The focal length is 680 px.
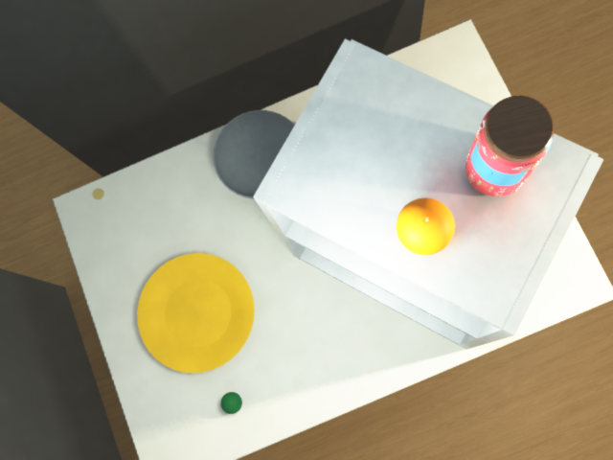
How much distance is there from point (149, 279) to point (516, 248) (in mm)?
727

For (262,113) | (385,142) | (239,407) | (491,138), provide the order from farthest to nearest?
(262,113), (239,407), (385,142), (491,138)

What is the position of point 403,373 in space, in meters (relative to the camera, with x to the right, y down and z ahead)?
(0.176, 0.259, 1.233)

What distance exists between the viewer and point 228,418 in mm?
1247

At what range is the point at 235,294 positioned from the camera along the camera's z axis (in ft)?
4.213

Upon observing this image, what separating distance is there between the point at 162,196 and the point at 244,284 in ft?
0.818

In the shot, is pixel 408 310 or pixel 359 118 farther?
pixel 408 310

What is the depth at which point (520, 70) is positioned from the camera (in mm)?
1990

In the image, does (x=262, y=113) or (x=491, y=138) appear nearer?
(x=491, y=138)

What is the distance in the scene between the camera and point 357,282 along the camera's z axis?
1260 mm

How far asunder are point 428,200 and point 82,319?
56.65 inches

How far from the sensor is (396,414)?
182.3cm

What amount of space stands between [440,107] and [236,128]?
559 mm

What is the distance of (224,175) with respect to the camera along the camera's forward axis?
1.317 metres

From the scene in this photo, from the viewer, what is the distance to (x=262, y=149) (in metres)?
1.345

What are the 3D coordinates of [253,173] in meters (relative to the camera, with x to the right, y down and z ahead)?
(-0.104, -0.110, 1.336)

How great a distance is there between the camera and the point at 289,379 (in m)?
1.251

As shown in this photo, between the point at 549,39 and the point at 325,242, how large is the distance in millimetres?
1294

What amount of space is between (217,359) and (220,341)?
3.6 centimetres

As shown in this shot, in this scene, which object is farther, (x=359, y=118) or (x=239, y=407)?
(x=239, y=407)

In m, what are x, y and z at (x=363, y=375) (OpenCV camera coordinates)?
(0.104, 0.264, 1.239)

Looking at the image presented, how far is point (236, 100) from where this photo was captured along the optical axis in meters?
1.740

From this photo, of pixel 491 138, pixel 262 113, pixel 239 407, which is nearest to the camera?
pixel 491 138
